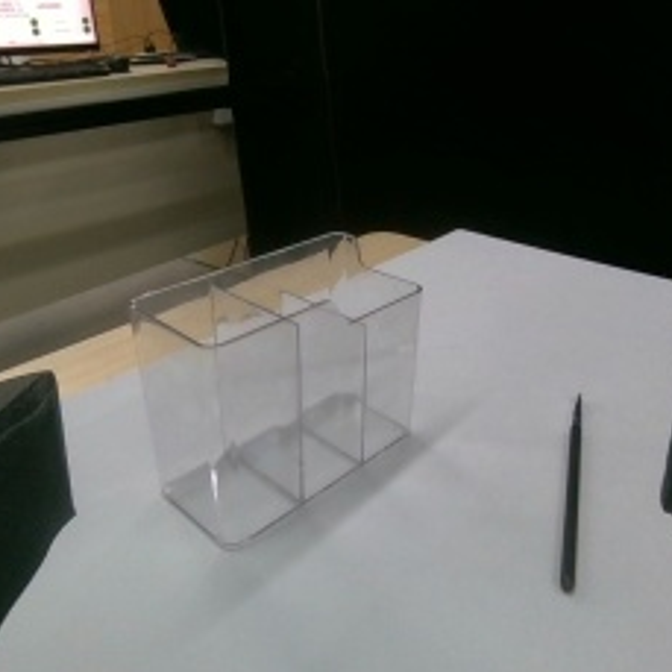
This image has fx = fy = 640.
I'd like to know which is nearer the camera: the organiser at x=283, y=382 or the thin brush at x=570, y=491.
The organiser
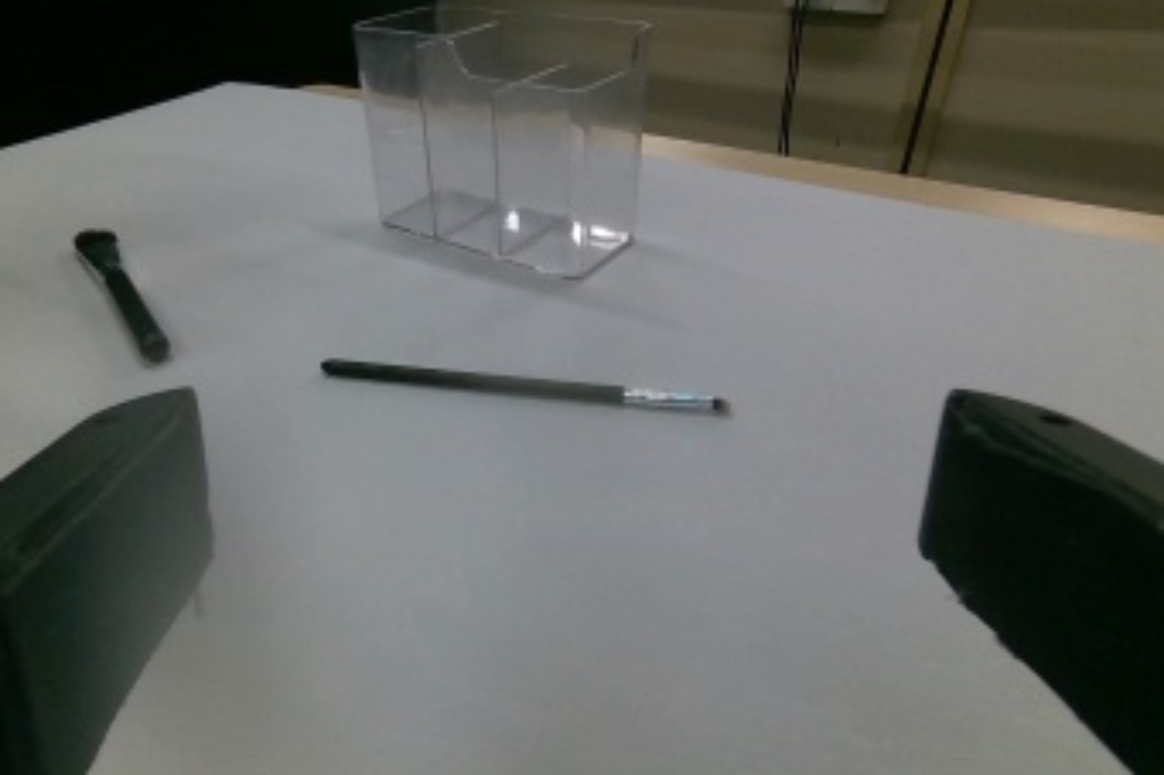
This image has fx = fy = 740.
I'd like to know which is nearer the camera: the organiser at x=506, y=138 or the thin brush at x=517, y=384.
The thin brush
